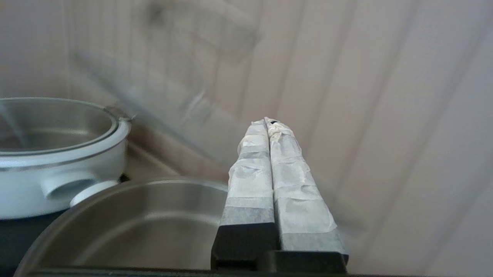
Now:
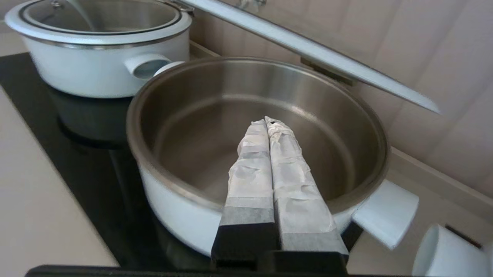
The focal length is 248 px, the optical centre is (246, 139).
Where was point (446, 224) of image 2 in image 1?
out of view
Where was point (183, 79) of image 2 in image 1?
[104, 206]
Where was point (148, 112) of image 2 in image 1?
[50, 256]
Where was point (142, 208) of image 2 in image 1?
out of view
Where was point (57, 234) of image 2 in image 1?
out of view
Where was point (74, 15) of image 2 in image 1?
[0, 118]
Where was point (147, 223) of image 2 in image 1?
out of view
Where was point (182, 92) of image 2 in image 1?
[102, 218]
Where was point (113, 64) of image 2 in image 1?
[29, 183]
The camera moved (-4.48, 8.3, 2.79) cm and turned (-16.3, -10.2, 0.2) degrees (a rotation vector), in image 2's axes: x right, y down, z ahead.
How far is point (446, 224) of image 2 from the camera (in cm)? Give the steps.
In image 1: out of view, so can't triangulate
Depth ~ 34.7 cm
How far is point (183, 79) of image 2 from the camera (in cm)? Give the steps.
In image 1: (104, 206)
Lens distortion: small
Without the rotation = (104, 206) rotated by (16.3, 10.2, -0.2) degrees = (161, 132)
Parallax in y = 132 - 79 = 53 px
Pixels from centre = 132 - 139 = -7 px
Depth = (focal length * move down - pixels from centre * move ahead) / parallax = (248 * 8.3 - (-7) * 2.79) / 53 = (2058.4 - (-19.53)) / 53 = 2077.93 / 53 = 39.2 cm
